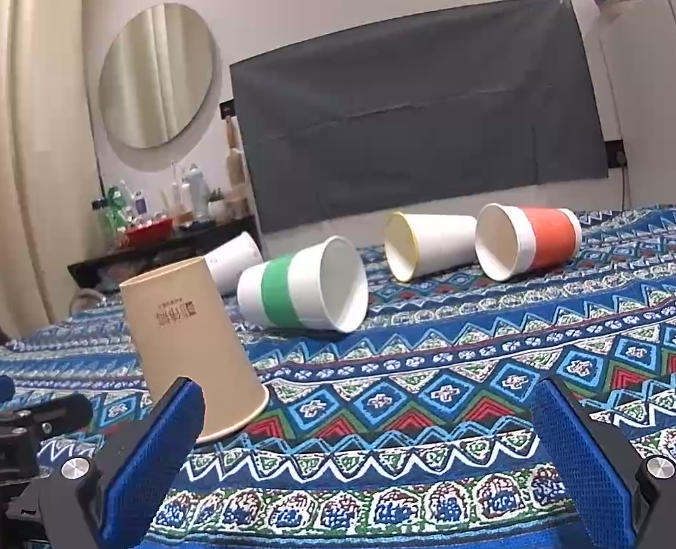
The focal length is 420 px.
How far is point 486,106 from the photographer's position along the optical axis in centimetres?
113.0

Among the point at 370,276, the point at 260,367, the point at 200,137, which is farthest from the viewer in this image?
the point at 200,137

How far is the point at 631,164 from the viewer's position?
39.73 inches

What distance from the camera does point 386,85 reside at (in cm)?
118.6

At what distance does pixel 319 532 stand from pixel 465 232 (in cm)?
35.9

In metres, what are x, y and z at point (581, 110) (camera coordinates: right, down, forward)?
(0.752, -0.509, 1.058)

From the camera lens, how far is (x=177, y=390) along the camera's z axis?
10.3 cm

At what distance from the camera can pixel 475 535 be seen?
0.10m

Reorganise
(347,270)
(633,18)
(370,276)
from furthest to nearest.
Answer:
(633,18)
(370,276)
(347,270)

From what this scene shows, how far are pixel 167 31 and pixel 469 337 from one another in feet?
5.27

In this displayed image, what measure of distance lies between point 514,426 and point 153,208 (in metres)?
1.52

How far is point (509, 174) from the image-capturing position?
45.89 inches

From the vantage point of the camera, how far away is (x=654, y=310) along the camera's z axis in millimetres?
221

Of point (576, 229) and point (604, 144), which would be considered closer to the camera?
point (576, 229)

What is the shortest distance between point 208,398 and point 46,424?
0.288ft

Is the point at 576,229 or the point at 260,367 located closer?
the point at 260,367

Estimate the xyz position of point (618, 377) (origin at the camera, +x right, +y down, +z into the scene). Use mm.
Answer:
(138, 52, 168)

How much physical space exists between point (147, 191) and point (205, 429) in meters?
1.47

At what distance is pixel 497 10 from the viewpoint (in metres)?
1.04

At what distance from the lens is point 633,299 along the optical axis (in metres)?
0.25

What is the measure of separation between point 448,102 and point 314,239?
616mm

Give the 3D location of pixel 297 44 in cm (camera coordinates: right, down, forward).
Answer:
(-14.2, -75.6, 122.1)

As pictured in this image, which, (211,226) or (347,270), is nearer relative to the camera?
(347,270)
